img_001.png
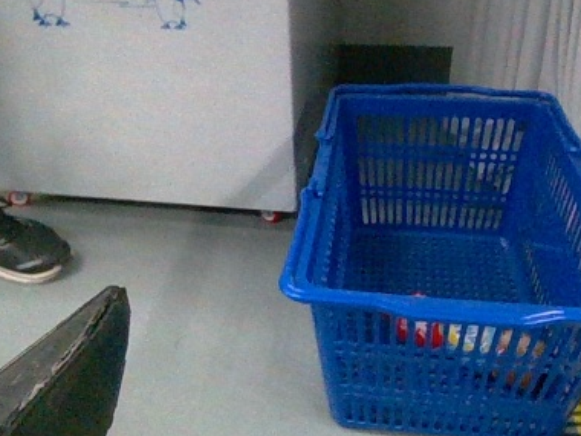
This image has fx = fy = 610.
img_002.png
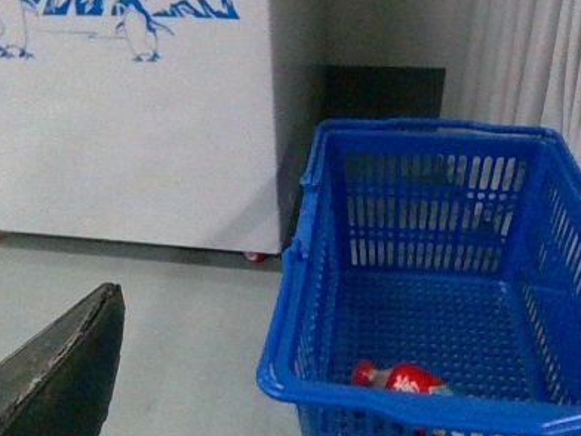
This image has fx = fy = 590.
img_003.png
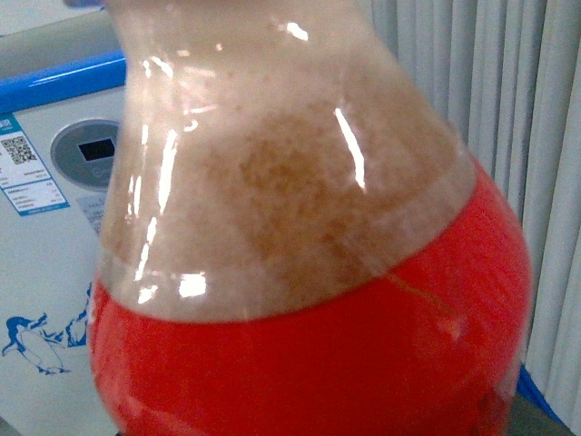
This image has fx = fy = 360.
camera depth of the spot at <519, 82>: 424 mm
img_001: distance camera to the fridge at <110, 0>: 847 mm
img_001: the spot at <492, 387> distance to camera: 627 mm
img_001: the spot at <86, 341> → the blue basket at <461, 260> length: 847 mm
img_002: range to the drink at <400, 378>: 649 mm
